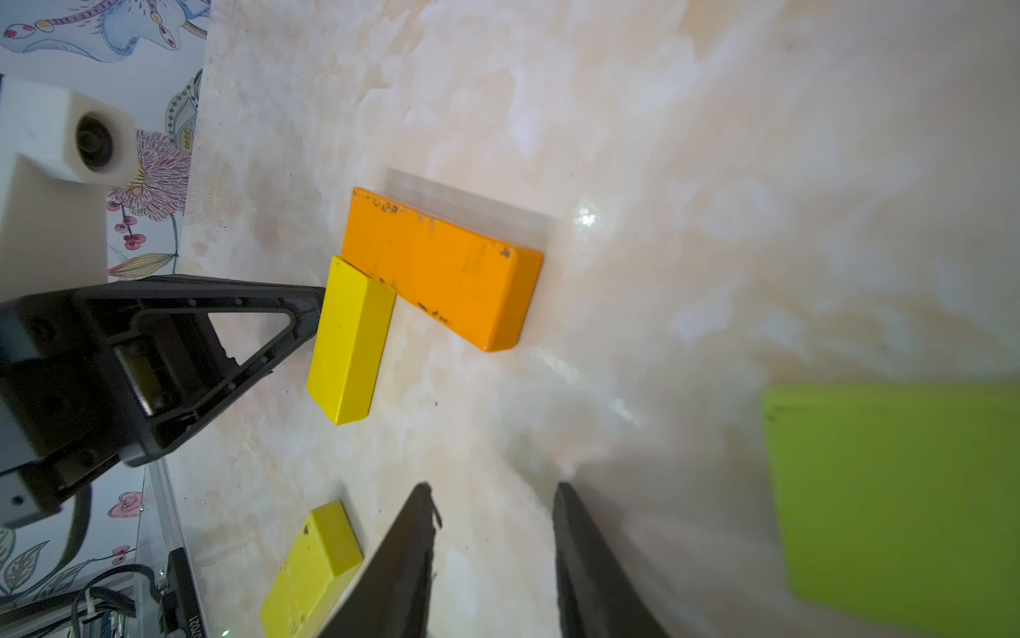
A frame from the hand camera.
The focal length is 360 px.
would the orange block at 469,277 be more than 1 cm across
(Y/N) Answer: Y
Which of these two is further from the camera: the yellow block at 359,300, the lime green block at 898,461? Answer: the yellow block
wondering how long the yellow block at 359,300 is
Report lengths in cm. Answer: approximately 5.9 cm
